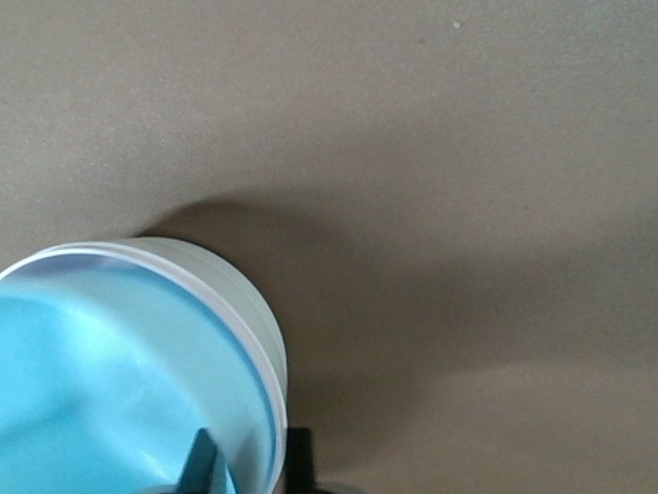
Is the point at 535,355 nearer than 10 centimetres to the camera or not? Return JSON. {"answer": false}
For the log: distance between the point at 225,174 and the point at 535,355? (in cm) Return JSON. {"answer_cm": 12.9}
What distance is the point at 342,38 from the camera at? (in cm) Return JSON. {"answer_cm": 18.8}
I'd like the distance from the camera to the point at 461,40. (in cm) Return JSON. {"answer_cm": 18.3}
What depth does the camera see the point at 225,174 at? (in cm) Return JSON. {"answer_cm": 20.8}
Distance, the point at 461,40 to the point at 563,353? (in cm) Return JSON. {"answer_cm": 11.3}
